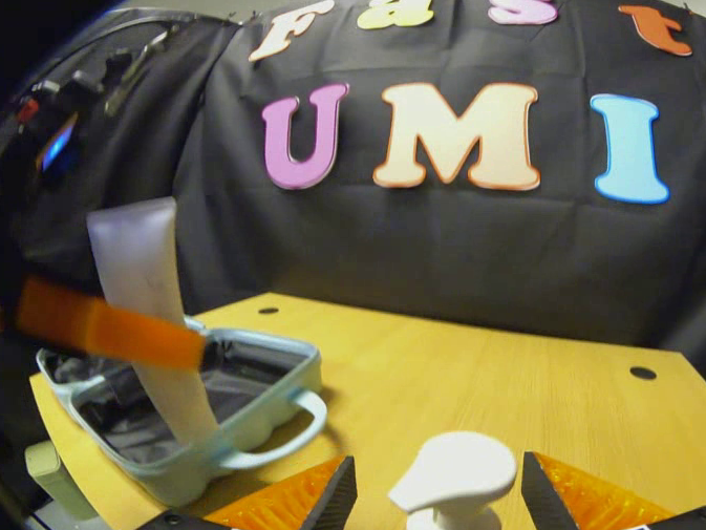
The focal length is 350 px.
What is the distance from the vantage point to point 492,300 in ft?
2.329

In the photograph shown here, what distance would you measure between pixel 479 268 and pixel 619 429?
49.8 centimetres

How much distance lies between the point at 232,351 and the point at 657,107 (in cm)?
108.5

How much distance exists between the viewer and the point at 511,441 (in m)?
0.315

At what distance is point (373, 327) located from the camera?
73.9 centimetres

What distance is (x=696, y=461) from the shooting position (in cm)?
16.6

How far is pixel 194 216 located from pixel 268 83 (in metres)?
0.549

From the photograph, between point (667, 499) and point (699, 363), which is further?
point (699, 363)

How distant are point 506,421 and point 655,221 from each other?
0.603m

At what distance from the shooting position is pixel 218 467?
0.266 meters

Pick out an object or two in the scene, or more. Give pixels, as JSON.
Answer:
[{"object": "pump bottle", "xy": [451, 515]}]

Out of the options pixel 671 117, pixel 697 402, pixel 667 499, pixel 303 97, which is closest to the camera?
pixel 667 499

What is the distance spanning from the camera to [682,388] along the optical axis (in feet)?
1.064

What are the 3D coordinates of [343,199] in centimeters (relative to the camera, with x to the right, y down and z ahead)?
(-3.0, -18.7, 84.3)

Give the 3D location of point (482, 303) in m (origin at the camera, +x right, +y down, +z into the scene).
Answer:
(0.296, 0.099, 0.723)

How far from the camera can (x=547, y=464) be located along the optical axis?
0.101 meters

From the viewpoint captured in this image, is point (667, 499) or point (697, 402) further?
point (697, 402)

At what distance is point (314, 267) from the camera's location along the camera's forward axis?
0.910 meters
